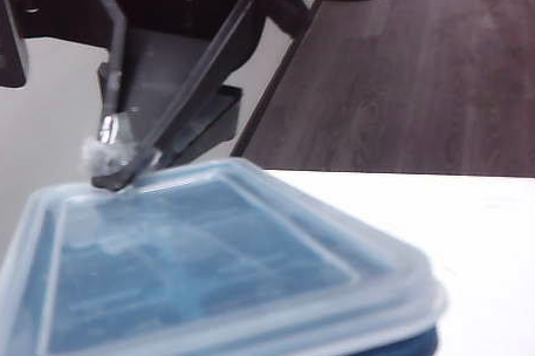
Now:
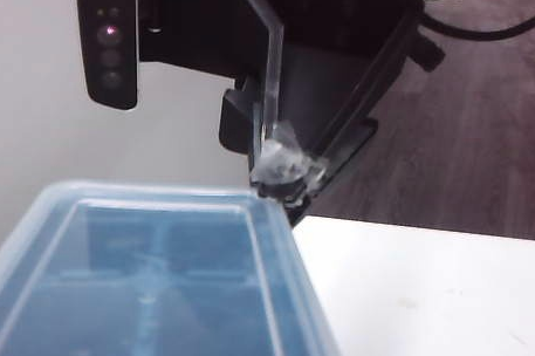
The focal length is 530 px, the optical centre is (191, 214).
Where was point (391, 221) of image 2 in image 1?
[353, 168]
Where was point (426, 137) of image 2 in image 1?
[386, 80]
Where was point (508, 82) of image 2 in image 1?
[464, 18]
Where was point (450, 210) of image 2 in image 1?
[410, 151]
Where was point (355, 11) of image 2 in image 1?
moved
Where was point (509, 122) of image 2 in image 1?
[465, 59]
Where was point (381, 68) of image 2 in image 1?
moved
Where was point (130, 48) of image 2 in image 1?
moved
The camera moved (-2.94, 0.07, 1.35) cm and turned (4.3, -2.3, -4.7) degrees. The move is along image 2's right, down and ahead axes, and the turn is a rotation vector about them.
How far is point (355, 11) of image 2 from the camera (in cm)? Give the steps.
In image 1: it moved, so can't triangulate
Depth ~ 17.2 cm
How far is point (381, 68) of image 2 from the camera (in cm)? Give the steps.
In image 1: it moved, so can't triangulate
Depth ~ 17.2 cm
